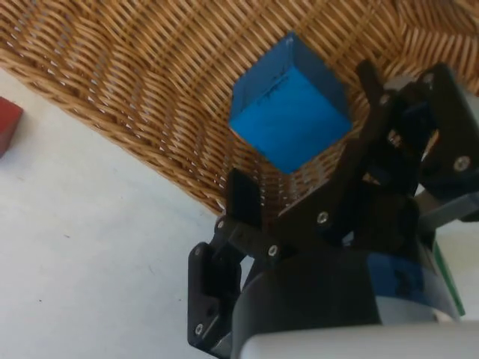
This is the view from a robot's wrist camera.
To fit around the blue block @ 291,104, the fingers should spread 6.7 cm.
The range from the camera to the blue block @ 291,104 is 24.0 cm.
